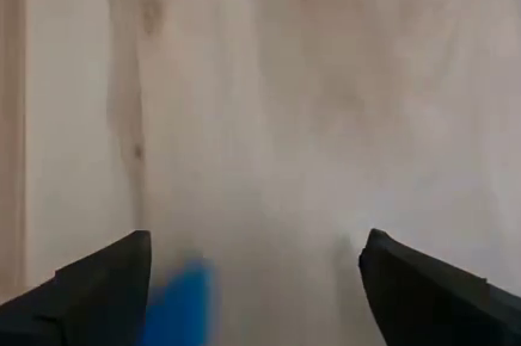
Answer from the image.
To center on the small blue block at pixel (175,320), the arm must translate left.
